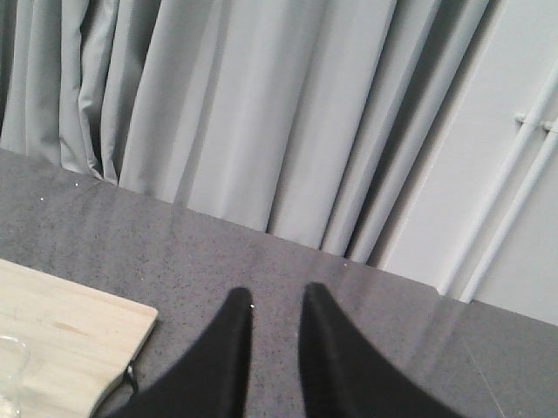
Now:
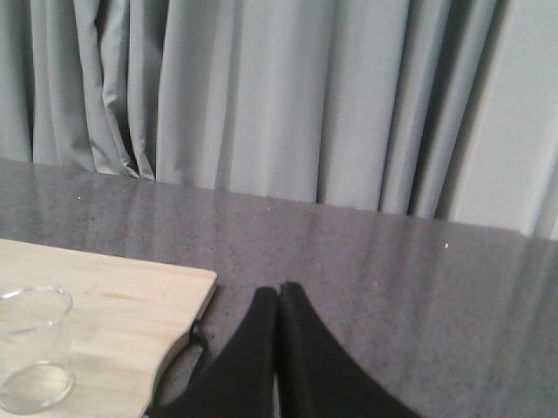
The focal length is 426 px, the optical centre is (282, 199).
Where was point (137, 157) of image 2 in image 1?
[103, 162]
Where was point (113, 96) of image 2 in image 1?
[89, 101]
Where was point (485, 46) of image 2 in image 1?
[437, 126]
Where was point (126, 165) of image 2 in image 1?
[92, 166]
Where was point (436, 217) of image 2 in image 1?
[368, 264]
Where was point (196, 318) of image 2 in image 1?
[132, 358]
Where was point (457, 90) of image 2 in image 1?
[406, 159]
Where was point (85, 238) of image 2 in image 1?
[42, 250]
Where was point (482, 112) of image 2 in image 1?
[423, 183]
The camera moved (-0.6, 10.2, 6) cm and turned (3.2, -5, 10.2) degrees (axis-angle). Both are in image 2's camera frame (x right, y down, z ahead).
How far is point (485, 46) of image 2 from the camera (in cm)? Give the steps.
Match in image 1: (437, 126)
Lens distortion: small
Without the rotation = (437, 126) rotated by (-3.2, 5, -10.2) degrees = (465, 118)
Disparity in y = 118 − 46 = 72 px
Pixels from centre = 118 − 199 = -81 px
Depth = (focal length × move down − pixels from centre × move ahead) / disparity = (426 × 10.2 − (-81) × 6) / 72 = (4345.2 − (-486)) / 72 = 4831.2 / 72 = 67.1 cm
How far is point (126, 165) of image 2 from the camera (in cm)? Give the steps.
Match in image 1: (92, 166)
Lens distortion: small
Without the rotation = (92, 166) rotated by (-3.2, 5, -10.2) degrees = (134, 220)
Disparity in y = 220 − 165 = 55 px
Pixels from centre = 220 − 199 = 21 px
Depth = (focal length × move down − pixels from centre × move ahead) / disparity = (426 × 10.2 − 21 × 6) / 55 = (4345.2 − 126) / 55 = 4219.2 / 55 = 76.7 cm
